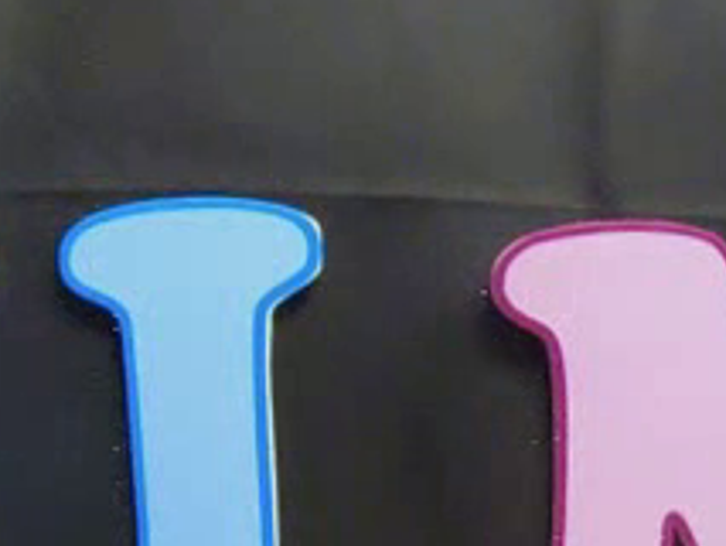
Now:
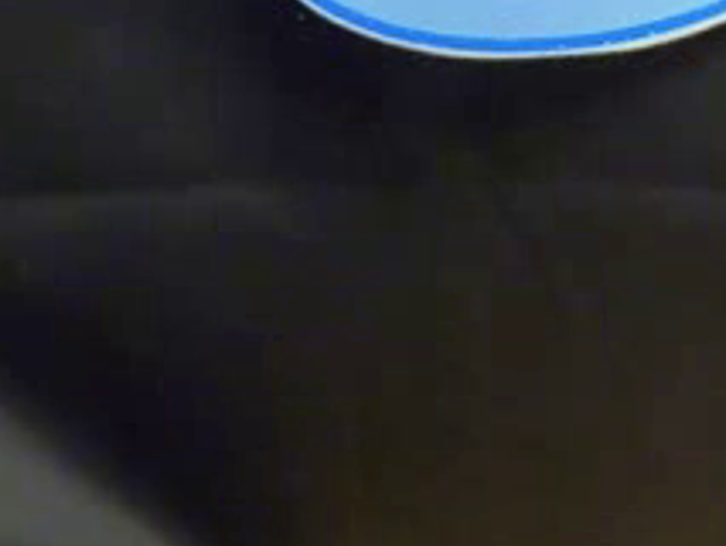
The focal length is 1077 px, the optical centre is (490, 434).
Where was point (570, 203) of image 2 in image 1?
out of view
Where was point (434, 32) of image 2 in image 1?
out of view
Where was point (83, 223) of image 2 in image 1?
out of view
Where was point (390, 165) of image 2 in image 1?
out of view
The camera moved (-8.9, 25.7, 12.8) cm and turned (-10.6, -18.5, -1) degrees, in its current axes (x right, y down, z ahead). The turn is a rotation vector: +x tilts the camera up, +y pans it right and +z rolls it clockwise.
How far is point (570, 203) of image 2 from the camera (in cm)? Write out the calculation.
Same point in image 1: out of view, so can't triangulate
Depth ≈ 48.5 cm
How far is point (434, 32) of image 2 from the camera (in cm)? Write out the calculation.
Same point in image 1: out of view, so can't triangulate
Depth ≈ 44.3 cm
